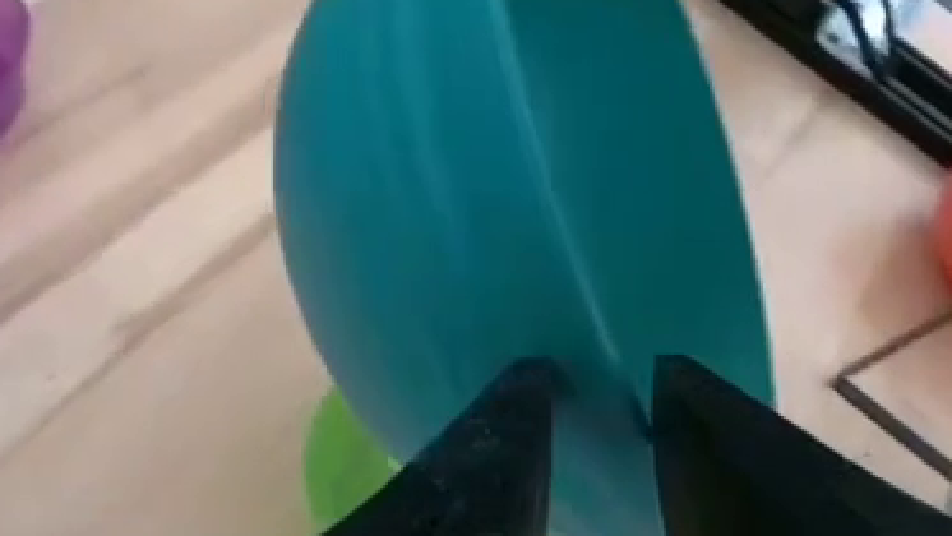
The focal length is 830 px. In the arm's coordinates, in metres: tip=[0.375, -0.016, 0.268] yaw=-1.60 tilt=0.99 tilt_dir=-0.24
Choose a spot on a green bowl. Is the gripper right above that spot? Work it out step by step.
Green bowl: pixel (343, 470)
Going straight down, the gripper lands at: (588, 393)
Offset right in the picture ≈ -0.003 m
Offset up in the picture ≈ 0.078 m, after correcting for the viewing angle (in raw pixels, the point is below the landing spot)
Picture right, in the arm's axes = (cos(yaw), sin(yaw)) = (cos(-1.60), sin(-1.60)) = (-0.029, -1.000)
Picture up, in the arm's axes = (-sin(yaw), cos(yaw)) = (1.000, -0.029)
Move = offset right * picture right + offset up * picture up = -0.003 * (-0.029, -1.000) + 0.078 * (1.000, -0.029) = (0.078, 0.001) m
Goal = tip + move = (0.375, -0.016) + (0.078, 0.001) = (0.453, -0.015) m
Distance to move = sqrt(0.078^2 + 0.001^2) = 0.078 m
Lined up (within 0.02 m)? 0.078 >= 0.02, so no
